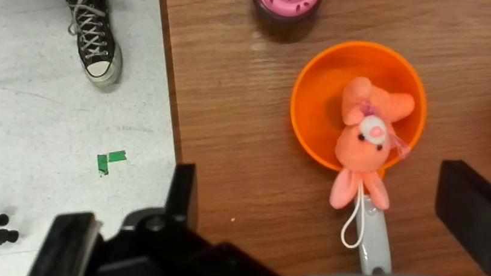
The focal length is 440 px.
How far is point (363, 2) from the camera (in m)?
0.333
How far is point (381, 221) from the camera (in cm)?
29.4
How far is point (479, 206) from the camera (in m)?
0.134
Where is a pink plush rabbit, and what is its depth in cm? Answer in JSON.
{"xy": [375, 108], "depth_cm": 29.0}
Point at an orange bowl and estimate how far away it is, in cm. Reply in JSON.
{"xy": [351, 60], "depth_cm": 31.6}
